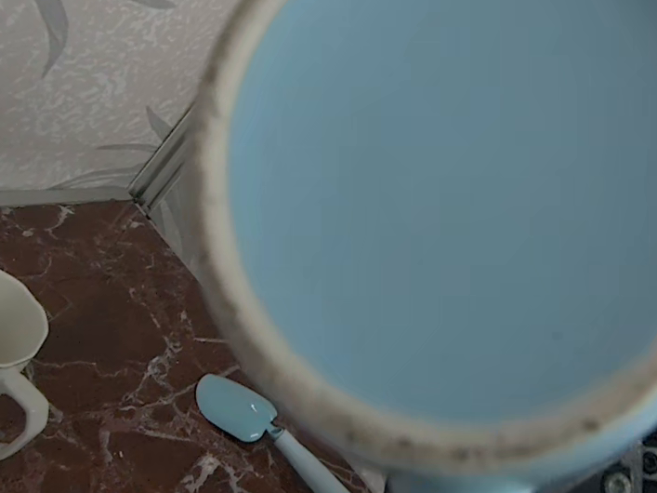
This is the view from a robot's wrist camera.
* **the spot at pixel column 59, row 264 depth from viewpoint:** 0.730 m
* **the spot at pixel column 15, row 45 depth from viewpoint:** 0.644 m
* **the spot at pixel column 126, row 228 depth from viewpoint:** 0.851 m
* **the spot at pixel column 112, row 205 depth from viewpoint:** 0.866 m
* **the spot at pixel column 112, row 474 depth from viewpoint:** 0.600 m
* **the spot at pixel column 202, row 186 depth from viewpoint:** 0.066 m
